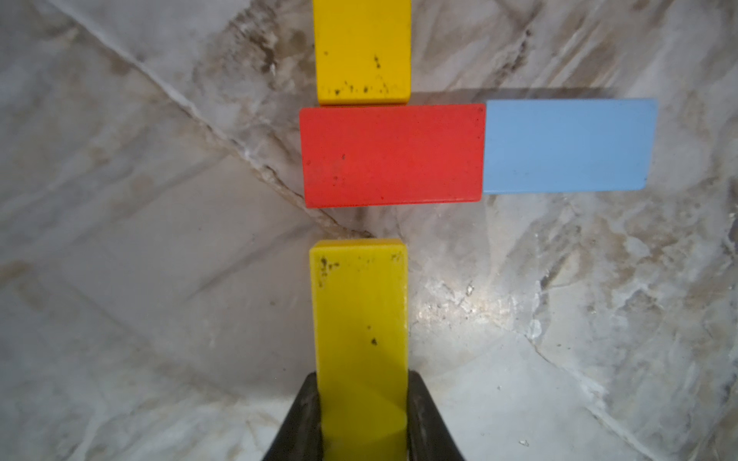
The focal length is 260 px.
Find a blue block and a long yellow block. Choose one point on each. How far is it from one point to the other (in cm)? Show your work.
Blue block: pixel (567, 146), depth: about 8.7 cm
Long yellow block: pixel (361, 339), depth: about 7.7 cm
Offset across the image: about 9.1 cm
Depth offset = 8.7 - 7.7 = 1.0 cm
Straight-line distance = sqrt(offset across the image^2 + depth offset^2) = sqrt(9.1^2 + 1.0^2) = 9.2 cm
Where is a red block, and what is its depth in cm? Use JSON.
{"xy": [391, 155], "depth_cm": 8.4}
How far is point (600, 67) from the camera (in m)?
0.099
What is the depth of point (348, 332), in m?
0.077
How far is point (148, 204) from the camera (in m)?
0.095
